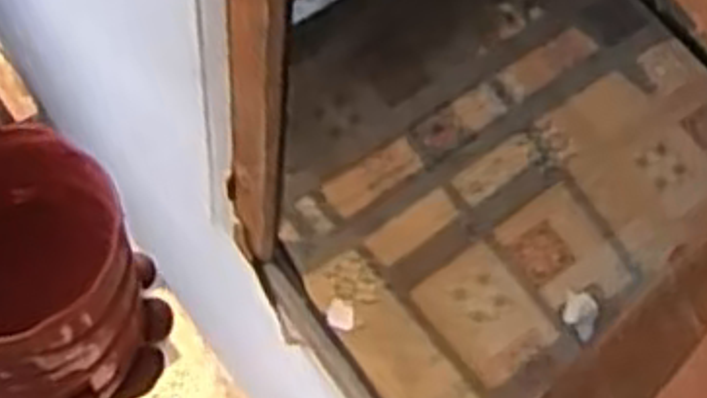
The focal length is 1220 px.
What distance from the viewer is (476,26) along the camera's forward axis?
274.1 centimetres

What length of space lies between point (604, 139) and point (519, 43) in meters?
0.293

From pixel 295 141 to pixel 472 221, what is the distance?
409 millimetres

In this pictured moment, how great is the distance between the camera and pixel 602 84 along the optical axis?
2.793m

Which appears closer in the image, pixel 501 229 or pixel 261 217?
pixel 261 217

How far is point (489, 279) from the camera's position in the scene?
2517 mm

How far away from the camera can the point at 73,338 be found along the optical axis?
0.444 meters

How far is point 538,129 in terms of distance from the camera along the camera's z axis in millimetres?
2651

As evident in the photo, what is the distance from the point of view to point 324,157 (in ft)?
8.476

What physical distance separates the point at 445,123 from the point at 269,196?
52.81 inches

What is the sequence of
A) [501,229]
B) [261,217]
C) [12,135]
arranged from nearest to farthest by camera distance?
[12,135]
[261,217]
[501,229]

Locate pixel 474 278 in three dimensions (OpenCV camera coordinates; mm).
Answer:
(246, 160, 2524)

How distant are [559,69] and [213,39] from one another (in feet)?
5.384

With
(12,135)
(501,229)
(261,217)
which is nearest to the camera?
(12,135)

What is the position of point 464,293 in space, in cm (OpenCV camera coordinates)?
(22.5, 19.1, 251.2)

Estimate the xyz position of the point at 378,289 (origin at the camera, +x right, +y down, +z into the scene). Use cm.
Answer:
(5.0, 18.2, 248.4)

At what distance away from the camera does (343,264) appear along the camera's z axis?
2.440m

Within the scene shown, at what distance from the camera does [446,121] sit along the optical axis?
2654 mm

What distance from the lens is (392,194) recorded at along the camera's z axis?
254.7 centimetres

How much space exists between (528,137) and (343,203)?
434 millimetres

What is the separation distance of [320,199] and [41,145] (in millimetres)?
2095
